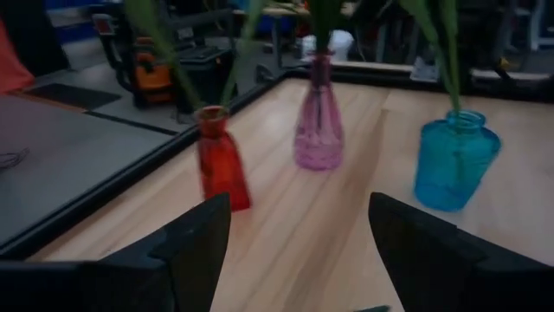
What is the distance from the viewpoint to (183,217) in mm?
82

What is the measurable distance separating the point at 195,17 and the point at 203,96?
1637 millimetres

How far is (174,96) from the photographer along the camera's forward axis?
102.89 inches

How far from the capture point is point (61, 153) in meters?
2.105

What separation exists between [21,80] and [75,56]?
80.5 centimetres

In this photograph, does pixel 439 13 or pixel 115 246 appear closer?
pixel 439 13

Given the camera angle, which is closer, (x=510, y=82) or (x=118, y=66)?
(x=510, y=82)

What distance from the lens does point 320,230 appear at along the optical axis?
283 mm

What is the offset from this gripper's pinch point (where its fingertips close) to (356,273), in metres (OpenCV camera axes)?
(0.057, 0.080, 0.132)

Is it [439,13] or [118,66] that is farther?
[118,66]

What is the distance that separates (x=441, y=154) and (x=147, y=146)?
2.198 m

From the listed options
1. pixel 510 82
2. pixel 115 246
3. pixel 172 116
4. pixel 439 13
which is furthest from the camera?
pixel 172 116

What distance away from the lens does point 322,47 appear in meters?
0.303

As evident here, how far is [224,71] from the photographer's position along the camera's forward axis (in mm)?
2421

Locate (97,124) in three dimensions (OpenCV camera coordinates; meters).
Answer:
(-1.645, -0.308, 2.520)

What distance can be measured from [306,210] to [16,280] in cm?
28.5

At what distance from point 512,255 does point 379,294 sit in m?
0.188

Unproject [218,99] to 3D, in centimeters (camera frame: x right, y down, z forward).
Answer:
(-51.5, -50.5, 239.5)

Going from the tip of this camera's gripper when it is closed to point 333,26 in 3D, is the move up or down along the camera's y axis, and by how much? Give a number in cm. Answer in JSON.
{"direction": "up", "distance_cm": 15.6}

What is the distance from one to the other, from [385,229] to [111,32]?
13.758 feet

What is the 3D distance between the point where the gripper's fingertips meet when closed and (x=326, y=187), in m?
0.237

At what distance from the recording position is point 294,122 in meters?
0.493

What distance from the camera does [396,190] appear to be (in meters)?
0.329

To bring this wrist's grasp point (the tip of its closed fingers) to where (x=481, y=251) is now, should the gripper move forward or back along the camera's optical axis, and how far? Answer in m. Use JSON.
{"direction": "back", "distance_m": 0.047}

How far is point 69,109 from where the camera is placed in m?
2.838

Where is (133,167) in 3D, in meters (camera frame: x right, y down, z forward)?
(-0.191, 0.012, 0.368)

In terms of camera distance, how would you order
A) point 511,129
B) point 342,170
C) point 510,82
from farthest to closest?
point 510,82 > point 511,129 > point 342,170
